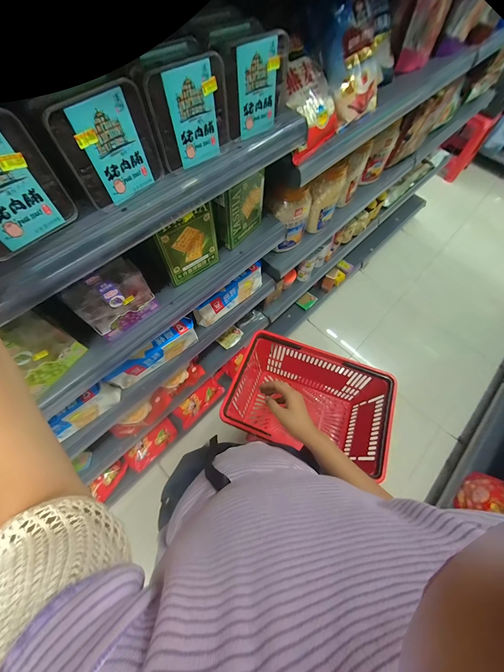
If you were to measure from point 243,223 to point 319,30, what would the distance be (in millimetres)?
382

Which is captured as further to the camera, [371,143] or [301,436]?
[371,143]

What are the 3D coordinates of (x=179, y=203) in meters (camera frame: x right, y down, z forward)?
(-0.120, -0.218, 0.416)

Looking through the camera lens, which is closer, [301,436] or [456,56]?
[301,436]

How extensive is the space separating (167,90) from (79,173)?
0.466ft

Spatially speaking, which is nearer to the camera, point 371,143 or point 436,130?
point 371,143

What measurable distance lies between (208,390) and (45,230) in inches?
39.19

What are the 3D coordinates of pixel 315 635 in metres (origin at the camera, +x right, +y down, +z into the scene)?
(0.036, 0.169, 0.142)

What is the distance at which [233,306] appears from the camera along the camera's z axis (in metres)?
0.802

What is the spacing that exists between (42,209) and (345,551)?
1.475ft

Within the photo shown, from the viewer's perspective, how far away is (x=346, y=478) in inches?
16.95

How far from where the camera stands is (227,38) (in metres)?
0.316

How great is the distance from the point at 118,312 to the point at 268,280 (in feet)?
1.703

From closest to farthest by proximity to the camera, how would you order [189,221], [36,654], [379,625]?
[36,654]
[379,625]
[189,221]

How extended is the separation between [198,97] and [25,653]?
499mm

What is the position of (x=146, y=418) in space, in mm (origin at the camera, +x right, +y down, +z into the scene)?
(-365, 287, 874)

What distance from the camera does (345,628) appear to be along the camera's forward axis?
144 millimetres

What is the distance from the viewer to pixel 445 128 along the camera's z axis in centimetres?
127.4

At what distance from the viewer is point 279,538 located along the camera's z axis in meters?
0.214

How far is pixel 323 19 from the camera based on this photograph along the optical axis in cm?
48.2

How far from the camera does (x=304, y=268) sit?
110.3 cm

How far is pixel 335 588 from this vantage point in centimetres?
16.9

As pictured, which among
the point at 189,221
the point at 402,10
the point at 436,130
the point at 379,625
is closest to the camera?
the point at 379,625
